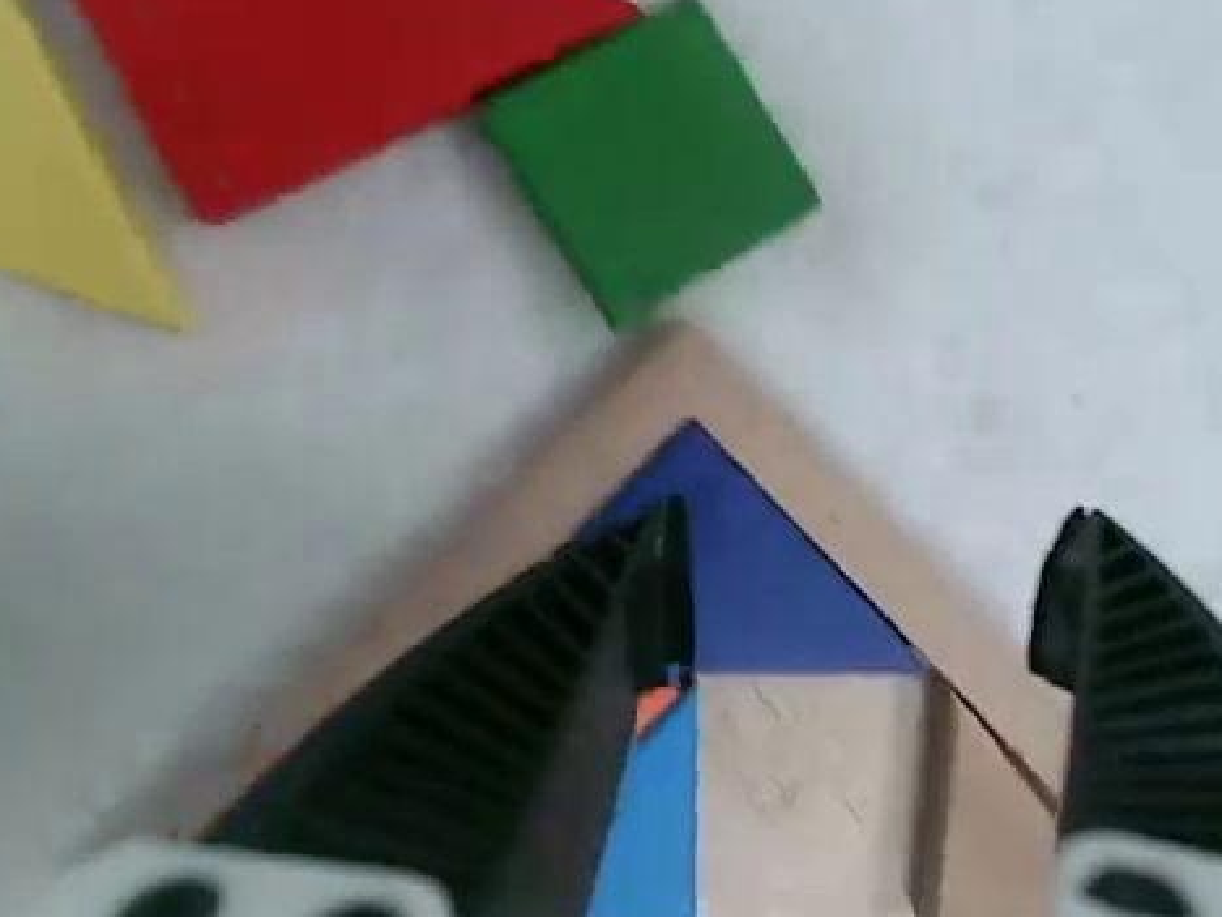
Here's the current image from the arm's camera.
- Distance between the purple triangle at (761, 573) and the green square at (648, 158) please
Use centimeters. Just the number.
= 6.2
- What's the green square at (648, 158)'s width? Use centimeters. Just the number.
= 3.6
- So how far is the tray at (805, 471) from the red triangle at (254, 1)? Use centimeters. Just the number.
= 10.1
